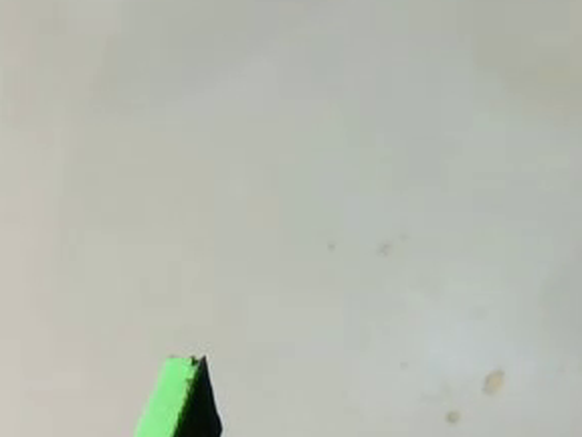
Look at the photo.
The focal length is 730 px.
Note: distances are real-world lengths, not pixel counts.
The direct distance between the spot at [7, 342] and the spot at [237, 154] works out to 172 mm.
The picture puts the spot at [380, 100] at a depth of 361 mm.
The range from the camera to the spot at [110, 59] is 443 mm.
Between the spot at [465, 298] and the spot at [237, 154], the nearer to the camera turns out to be the spot at [465, 298].
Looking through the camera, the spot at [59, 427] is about 365 mm away.
